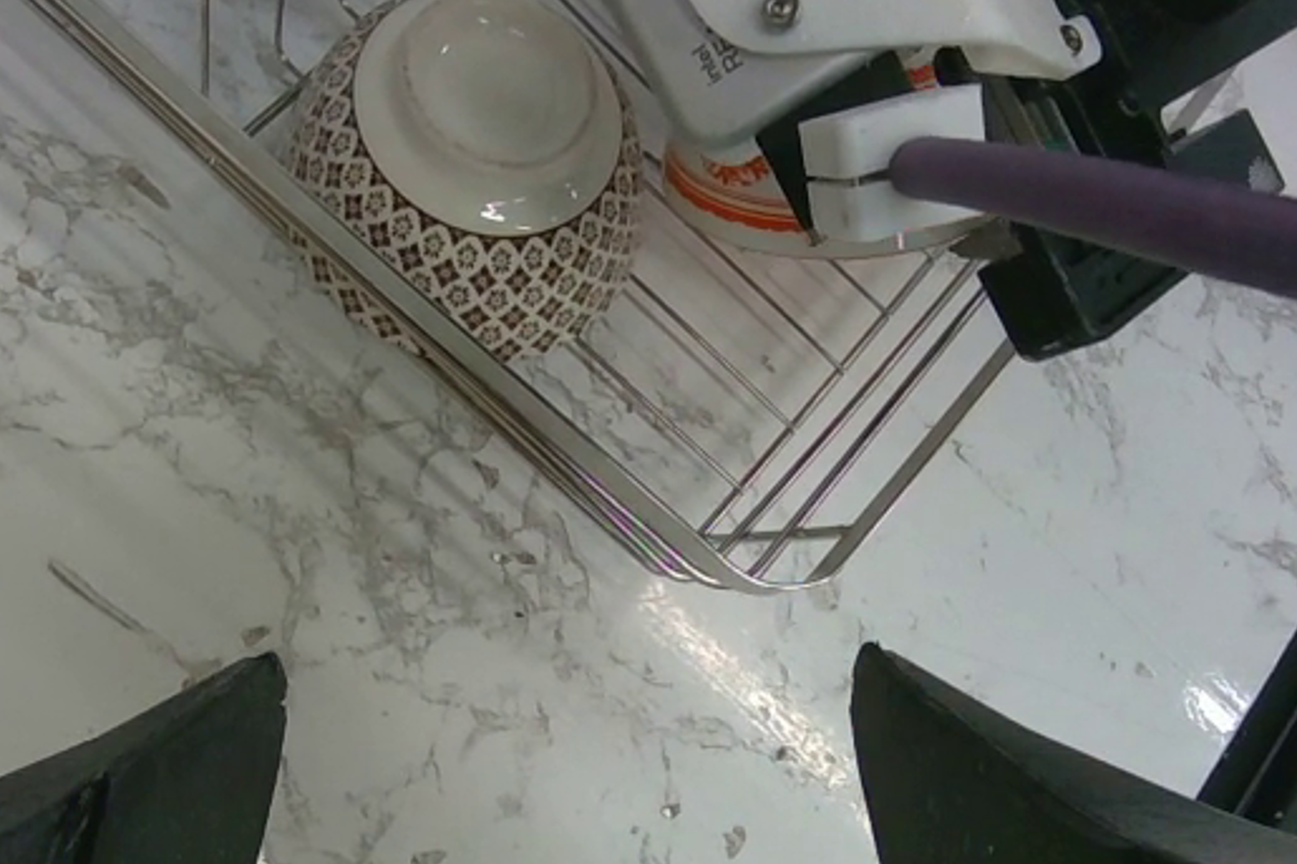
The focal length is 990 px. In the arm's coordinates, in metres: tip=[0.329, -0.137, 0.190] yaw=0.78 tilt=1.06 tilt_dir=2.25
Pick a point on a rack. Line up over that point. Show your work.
Rack: pixel (754, 404)
Going straight down, the gripper lands at: (478, 705)
Gap right in the image ~ 0.100 m
Gap up in the image ~ 0.108 m
Image right, in the arm's axes = (cos(yaw), sin(yaw)) = (cos(0.78), sin(0.78)) = (0.711, 0.703)
Image up, in the arm's axes = (-sin(yaw), cos(yaw)) = (-0.703, 0.711)
Move = gap right * image right + gap up * image up = 0.100 * (0.711, 0.703) + 0.108 * (-0.703, 0.711) = (-0.005, 0.147) m
Target = tip + move = (0.329, -0.137) + (-0.005, 0.147) = (0.324, 0.010) m
Length of the move = sqrt((-0.005)**2 + 0.147**2) = 0.147 m
Lined up to begin with (within 0.02 m)? 0.147 >= 0.02, so no
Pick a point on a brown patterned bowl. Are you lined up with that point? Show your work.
Brown patterned bowl: pixel (464, 127)
Going straight down, the gripper lands at: (478, 705)
Gap right in the image ~ -0.012 m
Gap up in the image ~ 0.147 m
Image right, in the arm's axes = (cos(yaw), sin(yaw)) = (cos(0.78), sin(0.78)) = (0.711, 0.703)
Image up, in the arm's axes = (-sin(yaw), cos(yaw)) = (-0.703, 0.711)
Move = gap right * image right + gap up * image up = -0.012 * (0.711, 0.703) + 0.147 * (-0.703, 0.711) = (-0.112, 0.096) m
Target = tip + move = (0.329, -0.137) + (-0.112, 0.096) = (0.217, -0.041) m
Length of the move = sqrt((-0.112)**2 + 0.096**2) = 0.148 m
Lined up (within 0.02 m)? 0.148 >= 0.02, so no
